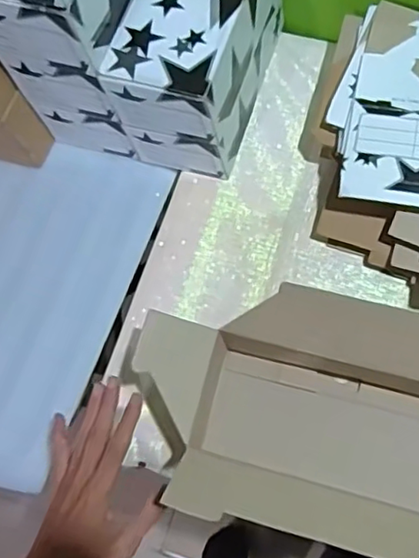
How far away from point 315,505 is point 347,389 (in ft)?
0.551

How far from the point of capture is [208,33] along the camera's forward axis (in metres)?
0.627

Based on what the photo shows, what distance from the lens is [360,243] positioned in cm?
70.6

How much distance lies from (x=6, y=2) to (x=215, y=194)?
0.325m

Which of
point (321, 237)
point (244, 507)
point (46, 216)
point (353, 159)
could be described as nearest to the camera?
point (244, 507)

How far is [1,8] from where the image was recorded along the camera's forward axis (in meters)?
0.578

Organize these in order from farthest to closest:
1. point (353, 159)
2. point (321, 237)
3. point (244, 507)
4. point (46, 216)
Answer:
1. point (46, 216)
2. point (321, 237)
3. point (353, 159)
4. point (244, 507)

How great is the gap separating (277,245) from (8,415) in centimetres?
37.4

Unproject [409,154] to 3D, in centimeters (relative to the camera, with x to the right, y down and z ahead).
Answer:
(22.4, -13.9, 64.6)

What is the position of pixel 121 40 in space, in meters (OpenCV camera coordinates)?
(-0.092, -0.257, 0.646)

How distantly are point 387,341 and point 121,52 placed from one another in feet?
1.433

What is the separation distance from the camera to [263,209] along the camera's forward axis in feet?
2.521

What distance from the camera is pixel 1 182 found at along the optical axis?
0.844 m

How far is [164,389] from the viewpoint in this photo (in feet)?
2.014

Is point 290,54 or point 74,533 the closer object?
point 74,533

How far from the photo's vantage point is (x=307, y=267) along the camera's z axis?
2.437 feet

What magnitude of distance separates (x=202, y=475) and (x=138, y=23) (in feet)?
1.536

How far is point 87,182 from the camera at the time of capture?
2.631ft

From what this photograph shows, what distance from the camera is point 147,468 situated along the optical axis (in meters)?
0.704

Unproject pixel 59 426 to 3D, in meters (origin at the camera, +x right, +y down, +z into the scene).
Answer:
(-0.147, 0.147, 0.633)

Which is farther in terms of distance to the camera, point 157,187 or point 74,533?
point 157,187

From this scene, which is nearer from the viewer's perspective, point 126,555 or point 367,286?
point 126,555

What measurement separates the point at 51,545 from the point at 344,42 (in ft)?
2.103
